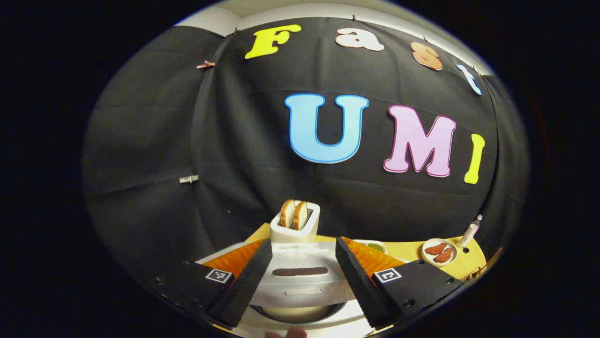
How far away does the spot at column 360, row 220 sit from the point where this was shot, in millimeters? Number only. 590
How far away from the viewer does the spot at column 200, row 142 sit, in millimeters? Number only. 626
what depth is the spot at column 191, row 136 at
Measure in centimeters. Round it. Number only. 59
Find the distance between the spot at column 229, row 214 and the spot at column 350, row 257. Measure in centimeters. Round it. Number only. 79
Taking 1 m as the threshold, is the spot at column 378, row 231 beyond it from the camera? Nope
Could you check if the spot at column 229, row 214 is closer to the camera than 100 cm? Yep
